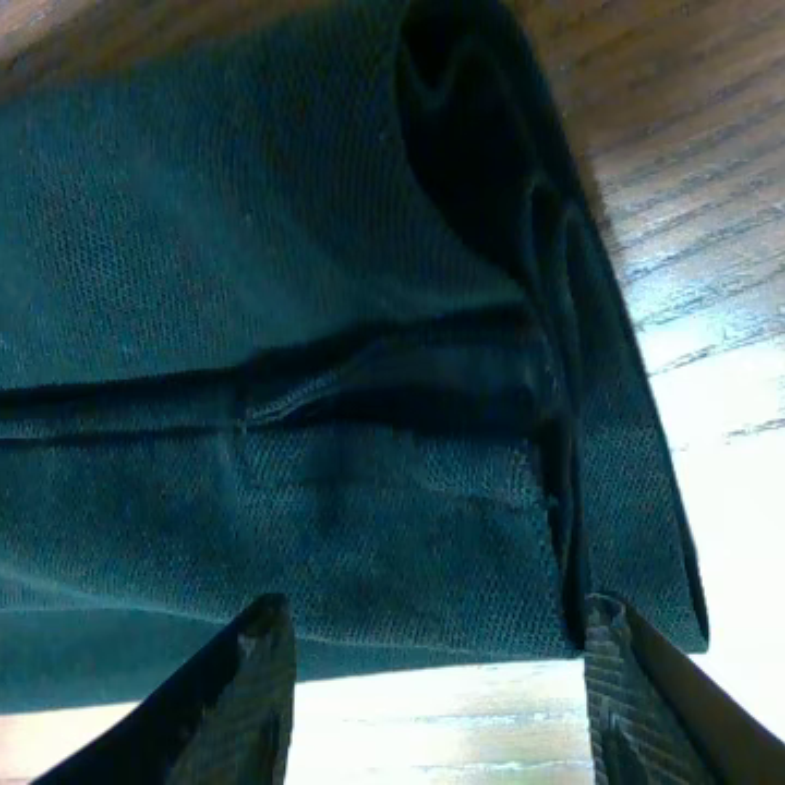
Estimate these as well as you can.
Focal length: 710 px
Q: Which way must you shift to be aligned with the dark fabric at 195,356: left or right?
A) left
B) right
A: A
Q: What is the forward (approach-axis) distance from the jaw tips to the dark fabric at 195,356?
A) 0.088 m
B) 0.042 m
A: B
